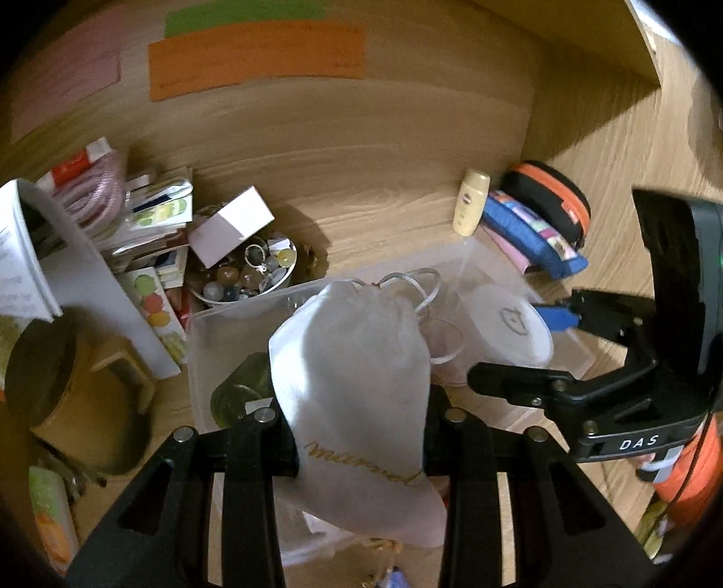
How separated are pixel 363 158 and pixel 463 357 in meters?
0.248

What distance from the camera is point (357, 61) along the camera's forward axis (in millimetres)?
207

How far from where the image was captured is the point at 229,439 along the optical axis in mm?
66

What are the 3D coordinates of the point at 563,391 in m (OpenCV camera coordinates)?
(0.087, 0.042, 0.090)

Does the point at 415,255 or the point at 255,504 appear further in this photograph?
the point at 415,255

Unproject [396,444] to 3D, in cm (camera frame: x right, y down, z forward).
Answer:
(1.0, 4.4, 7.2)

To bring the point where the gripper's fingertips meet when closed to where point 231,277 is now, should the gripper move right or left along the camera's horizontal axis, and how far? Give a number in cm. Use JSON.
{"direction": "left", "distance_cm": 10.7}

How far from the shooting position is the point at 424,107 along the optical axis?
0.274m

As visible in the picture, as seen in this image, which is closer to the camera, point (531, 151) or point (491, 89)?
point (491, 89)

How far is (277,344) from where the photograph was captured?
9.3cm

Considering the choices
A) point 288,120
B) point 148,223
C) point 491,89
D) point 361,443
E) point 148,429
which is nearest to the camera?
point 361,443

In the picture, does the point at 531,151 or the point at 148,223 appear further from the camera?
the point at 531,151

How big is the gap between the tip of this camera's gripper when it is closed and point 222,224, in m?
0.156

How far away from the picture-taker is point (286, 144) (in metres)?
0.242

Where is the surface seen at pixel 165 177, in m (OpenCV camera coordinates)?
(-0.166, -0.098, 0.177)

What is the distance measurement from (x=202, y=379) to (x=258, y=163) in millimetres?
206

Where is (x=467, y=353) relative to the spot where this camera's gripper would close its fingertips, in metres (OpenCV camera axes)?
(0.056, -0.003, 0.005)

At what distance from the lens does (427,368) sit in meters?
0.090

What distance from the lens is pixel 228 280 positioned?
211mm

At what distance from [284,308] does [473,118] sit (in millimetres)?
348

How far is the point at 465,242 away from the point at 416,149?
150 mm

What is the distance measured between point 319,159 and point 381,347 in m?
0.245

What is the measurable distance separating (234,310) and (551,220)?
1.317ft

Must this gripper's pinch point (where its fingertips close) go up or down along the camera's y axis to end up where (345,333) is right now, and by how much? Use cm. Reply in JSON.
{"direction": "up", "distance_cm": 2.2}

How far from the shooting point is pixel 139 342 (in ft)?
0.537

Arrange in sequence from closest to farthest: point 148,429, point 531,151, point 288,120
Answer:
point 148,429
point 288,120
point 531,151

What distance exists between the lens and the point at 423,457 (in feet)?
0.228
